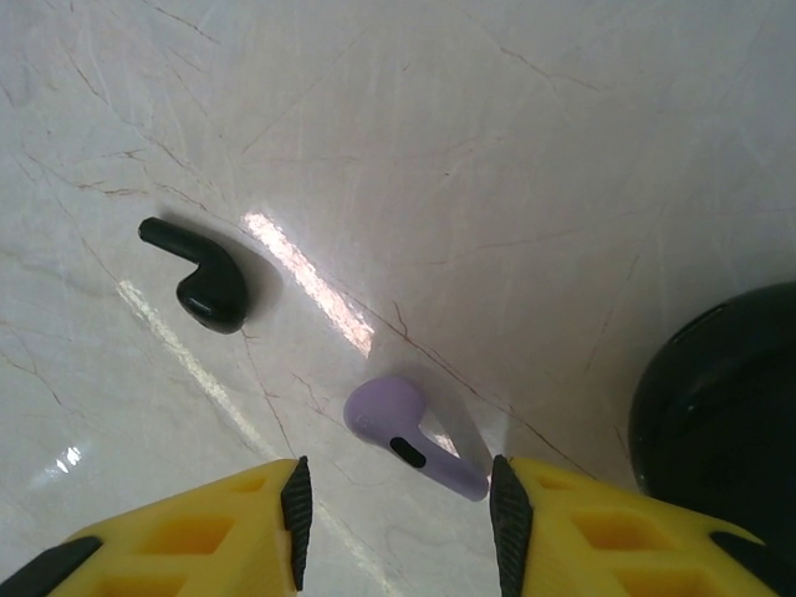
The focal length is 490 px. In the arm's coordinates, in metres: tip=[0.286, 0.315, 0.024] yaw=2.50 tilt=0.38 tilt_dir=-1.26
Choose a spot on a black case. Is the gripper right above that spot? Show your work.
Black case: pixel (721, 398)
Going straight down, the gripper lands at: (418, 450)
Offset right in the image ~ 0.048 m
Offset up in the image ~ 0.026 m
Image right, in the arm's axes = (cos(yaw), sin(yaw)) = (cos(2.50), sin(2.50)) = (-0.801, 0.598)
Image up, in the arm's axes = (-sin(yaw), cos(yaw)) = (-0.598, -0.801)
Move = offset right * image right + offset up * image up = 0.048 * (-0.801, 0.598) + 0.026 * (-0.598, -0.801) = (-0.054, 0.008) m
New position = tip + move = (0.286, 0.315) + (-0.054, 0.008) = (0.232, 0.323) m
Length of the move = sqrt((-0.054)**2 + 0.008**2) = 0.055 m
Lined up (within 0.02 m)? 0.055 >= 0.02, so no
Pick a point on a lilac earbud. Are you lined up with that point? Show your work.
Lilac earbud: pixel (411, 438)
Going straight down, the gripper lands at: (418, 450)
Offset right in the image ~ 0.003 m
Offset up in the image ~ 0.010 m
Image right, in the arm's axes = (cos(yaw), sin(yaw)) = (cos(2.50), sin(2.50)) = (-0.801, 0.598)
Image up, in the arm's axes = (-sin(yaw), cos(yaw)) = (-0.598, -0.801)
Move = offset right * image right + offset up * image up = 0.003 * (-0.801, 0.598) + 0.010 * (-0.598, -0.801) = (-0.008, -0.006) m
New position = tip + move = (0.286, 0.315) + (-0.008, -0.006) = (0.278, 0.309) m
Length of the move = sqrt((-0.008)**2 + (-0.006)**2) = 0.010 m
Lined up (within 0.02 m)? 0.010 < 0.02, so yes
